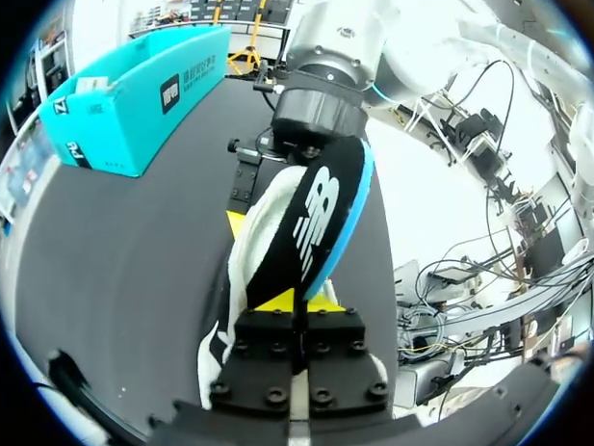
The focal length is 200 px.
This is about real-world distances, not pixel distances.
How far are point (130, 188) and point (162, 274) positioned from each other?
0.149 metres

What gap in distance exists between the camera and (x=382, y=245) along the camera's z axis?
29.9 cm

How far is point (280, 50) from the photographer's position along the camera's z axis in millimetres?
1973

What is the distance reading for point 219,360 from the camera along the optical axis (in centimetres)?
15.6

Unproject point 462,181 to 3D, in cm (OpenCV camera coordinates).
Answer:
(258.6, -62.9, 233.6)

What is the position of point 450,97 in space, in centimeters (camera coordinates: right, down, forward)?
(226.5, -183.2, 190.7)

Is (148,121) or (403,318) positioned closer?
(148,121)

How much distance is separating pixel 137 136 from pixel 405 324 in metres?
1.220

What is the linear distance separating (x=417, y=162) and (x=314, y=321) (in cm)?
251.6

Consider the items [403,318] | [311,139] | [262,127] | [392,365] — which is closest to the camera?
[311,139]

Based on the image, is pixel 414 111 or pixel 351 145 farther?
pixel 414 111

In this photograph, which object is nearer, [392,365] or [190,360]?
[190,360]

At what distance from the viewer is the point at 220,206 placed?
0.256 meters

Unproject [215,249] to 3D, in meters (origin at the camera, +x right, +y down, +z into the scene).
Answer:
(-0.097, 0.032, 0.227)

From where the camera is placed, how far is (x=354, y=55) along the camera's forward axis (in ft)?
0.424

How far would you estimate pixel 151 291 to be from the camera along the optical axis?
0.588ft

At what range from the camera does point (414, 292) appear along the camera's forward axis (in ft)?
2.575

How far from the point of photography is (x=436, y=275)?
0.791 metres

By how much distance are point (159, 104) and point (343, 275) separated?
373mm

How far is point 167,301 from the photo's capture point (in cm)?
18.1

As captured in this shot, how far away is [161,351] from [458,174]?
3.621 m

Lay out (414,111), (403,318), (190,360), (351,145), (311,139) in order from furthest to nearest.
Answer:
1. (414,111)
2. (403,318)
3. (190,360)
4. (311,139)
5. (351,145)

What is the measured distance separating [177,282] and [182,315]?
0.038 meters
